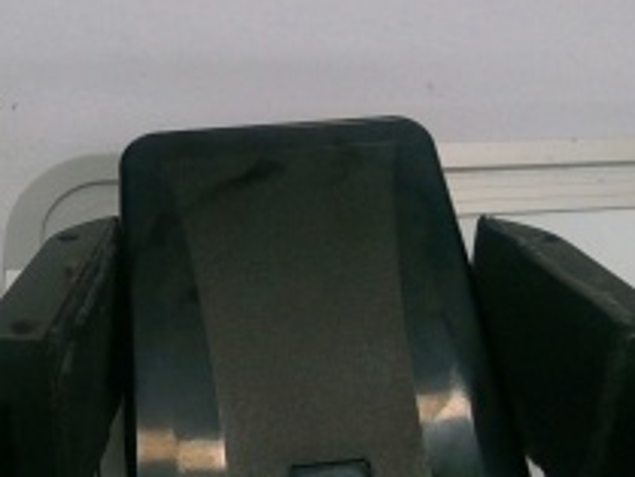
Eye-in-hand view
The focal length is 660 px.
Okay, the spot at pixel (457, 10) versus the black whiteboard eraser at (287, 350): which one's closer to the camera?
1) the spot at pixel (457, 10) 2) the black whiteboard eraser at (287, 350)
2)
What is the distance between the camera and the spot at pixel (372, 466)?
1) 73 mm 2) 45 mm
1)
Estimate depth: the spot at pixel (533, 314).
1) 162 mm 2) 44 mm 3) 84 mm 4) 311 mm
3)
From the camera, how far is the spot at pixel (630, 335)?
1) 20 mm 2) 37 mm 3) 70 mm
3)
